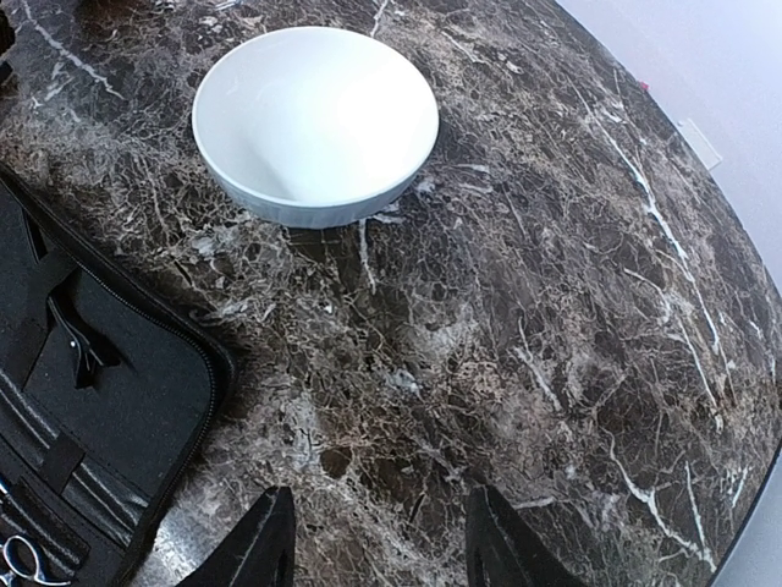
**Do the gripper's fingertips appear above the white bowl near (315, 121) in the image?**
no

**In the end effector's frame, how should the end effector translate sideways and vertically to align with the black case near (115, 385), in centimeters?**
12.6 centimeters to the left, 2.5 centimeters down

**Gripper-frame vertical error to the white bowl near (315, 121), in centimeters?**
7.9 centimeters up

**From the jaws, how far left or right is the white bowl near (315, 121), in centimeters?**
3.9 centimeters to the left

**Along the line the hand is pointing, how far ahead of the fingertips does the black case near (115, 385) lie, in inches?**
2.8 inches

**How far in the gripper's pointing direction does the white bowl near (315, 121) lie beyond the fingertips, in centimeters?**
18.8 centimeters

